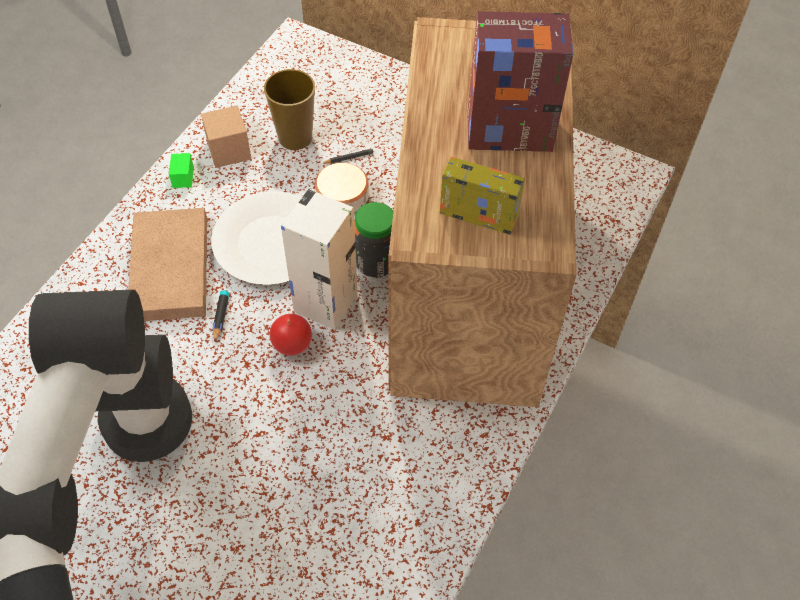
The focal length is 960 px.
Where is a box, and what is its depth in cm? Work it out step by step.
Location: (226, 136)
Edge pixels: (220, 109), (233, 163)
Size in pixels = sqrt((233 - 220)**2 + (163 - 109)**2) = 56 px
Actual size ~ 8.7 cm
Depth = focal length * actual size / size in pixels = 960 * 8.7 / 56 = 149.1 cm
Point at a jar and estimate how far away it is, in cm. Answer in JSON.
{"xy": [373, 238], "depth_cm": 136.8}
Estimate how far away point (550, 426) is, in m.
2.061
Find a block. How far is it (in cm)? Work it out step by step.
Location: (181, 170)
Edge pixels: (181, 153), (181, 187)
Size in pixels = 187 - 153 = 34 px
Actual size ~ 5.4 cm
Depth = focal length * actual size / size in pixels = 960 * 5.4 / 34 = 152.5 cm
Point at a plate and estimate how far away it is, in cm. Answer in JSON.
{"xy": [254, 237], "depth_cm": 148.6}
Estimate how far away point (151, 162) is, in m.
2.461
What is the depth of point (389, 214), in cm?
137.7
